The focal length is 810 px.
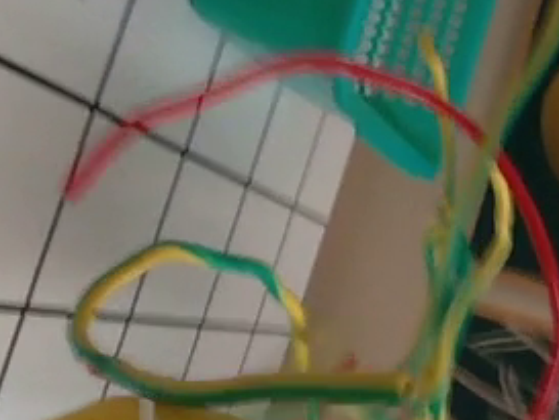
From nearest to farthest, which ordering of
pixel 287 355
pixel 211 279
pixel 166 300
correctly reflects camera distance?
pixel 166 300, pixel 211 279, pixel 287 355

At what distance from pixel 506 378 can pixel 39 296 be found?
0.48m

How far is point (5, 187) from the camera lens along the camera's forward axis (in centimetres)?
33.1

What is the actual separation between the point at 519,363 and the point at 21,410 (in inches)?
18.62

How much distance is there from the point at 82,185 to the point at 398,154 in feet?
0.60

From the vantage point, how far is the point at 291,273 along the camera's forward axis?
69.0 centimetres

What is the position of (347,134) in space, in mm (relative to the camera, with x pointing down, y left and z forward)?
(-67, -57, 723)

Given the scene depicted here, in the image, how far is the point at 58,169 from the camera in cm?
36.1

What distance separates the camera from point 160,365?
1.693ft

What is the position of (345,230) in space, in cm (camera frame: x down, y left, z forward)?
(1.8, -5.8, 78.2)

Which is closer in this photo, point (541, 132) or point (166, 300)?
point (166, 300)

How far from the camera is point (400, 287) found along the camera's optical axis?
2.522 feet

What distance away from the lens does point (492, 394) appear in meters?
0.74

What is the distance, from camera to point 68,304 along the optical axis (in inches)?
15.76

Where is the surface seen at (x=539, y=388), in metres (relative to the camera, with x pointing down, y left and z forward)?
(0.145, -0.209, 0.727)

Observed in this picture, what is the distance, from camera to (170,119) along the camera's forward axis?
0.44m

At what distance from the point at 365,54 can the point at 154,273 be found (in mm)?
234

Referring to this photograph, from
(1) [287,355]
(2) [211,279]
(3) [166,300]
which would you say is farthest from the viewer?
(1) [287,355]

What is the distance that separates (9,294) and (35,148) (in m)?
0.07

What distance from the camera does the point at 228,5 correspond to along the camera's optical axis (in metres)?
0.40

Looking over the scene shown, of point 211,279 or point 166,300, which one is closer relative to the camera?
point 166,300

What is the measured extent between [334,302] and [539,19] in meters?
0.32
